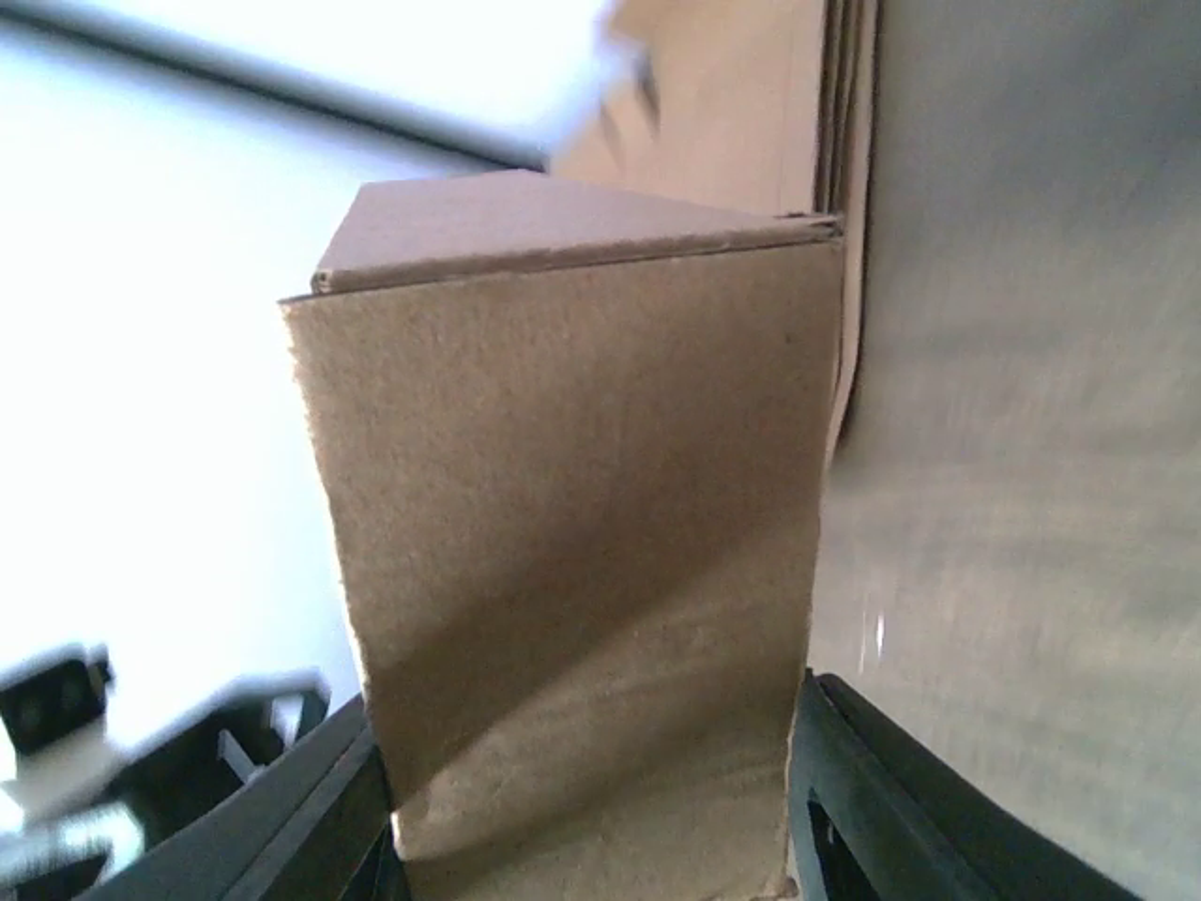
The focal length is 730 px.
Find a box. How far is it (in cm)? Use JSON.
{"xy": [565, 380], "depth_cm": 6.5}
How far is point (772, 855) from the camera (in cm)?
9.3
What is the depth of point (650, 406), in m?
0.067
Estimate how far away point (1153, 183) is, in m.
0.268
